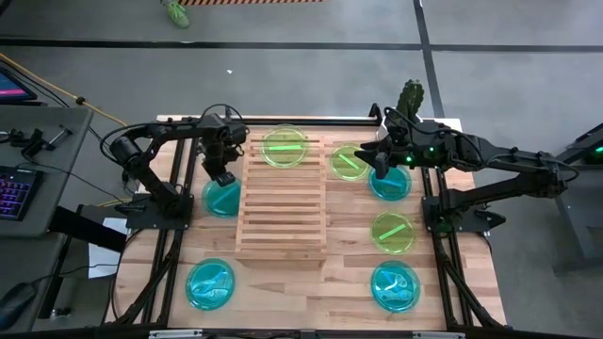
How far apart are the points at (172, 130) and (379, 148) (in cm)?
50.3
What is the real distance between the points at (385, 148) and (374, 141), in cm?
3.3
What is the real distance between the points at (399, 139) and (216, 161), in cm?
57.3
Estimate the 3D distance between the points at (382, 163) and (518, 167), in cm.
29.5
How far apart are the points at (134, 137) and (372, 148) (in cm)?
59.9
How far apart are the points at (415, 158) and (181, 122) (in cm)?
58.9
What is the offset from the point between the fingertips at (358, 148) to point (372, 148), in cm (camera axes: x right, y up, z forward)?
3.7, 0.0, 0.3
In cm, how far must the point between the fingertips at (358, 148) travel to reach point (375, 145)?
4.4
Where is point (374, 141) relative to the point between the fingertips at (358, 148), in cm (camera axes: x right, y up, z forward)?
4.0, 1.7, -0.6
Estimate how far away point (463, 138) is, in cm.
64.5
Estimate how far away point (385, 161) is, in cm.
65.4
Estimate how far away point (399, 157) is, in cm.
69.9
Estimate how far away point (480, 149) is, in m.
0.631
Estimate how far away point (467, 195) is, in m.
0.870
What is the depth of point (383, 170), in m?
0.664
